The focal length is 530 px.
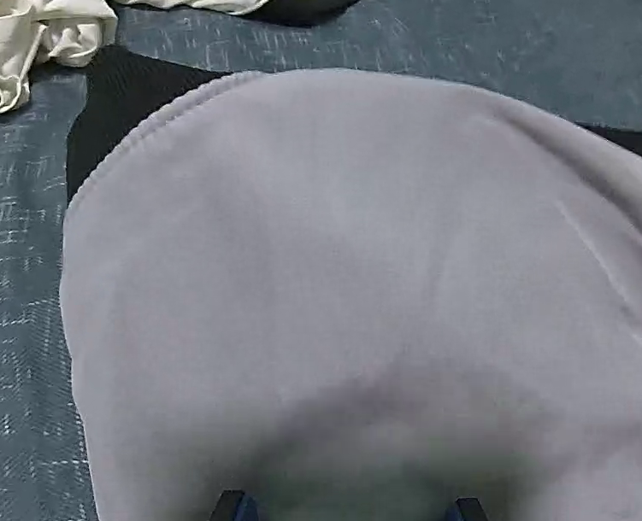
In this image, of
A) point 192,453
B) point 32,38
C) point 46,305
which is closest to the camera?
point 192,453

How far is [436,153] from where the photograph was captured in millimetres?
126

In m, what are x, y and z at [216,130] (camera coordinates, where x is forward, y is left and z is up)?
(0.116, 0.023, 0.030)

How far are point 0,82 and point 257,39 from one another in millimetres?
135

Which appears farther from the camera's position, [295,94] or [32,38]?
[32,38]

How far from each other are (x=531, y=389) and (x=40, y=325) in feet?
0.464

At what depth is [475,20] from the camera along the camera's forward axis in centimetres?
33.4

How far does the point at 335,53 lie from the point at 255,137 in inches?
7.06

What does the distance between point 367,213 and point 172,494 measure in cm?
7.4

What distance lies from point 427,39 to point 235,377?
265mm

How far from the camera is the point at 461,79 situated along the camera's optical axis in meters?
0.278

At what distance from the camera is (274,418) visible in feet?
0.342

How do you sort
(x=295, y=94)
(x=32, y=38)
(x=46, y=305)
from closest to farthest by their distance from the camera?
1. (x=295, y=94)
2. (x=46, y=305)
3. (x=32, y=38)

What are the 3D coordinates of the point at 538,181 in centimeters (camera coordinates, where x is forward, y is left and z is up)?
(13.1, -5.7, 2.3)

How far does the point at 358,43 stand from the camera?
28.4cm

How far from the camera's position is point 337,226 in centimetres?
11.5

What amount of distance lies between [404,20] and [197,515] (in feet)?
1.015

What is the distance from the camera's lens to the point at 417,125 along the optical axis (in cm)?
12.6

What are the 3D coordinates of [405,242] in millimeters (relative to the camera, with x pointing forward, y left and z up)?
(117, -19, 4)

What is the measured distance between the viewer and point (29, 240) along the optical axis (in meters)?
0.169

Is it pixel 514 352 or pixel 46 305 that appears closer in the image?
pixel 514 352

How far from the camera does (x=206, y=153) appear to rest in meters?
0.115
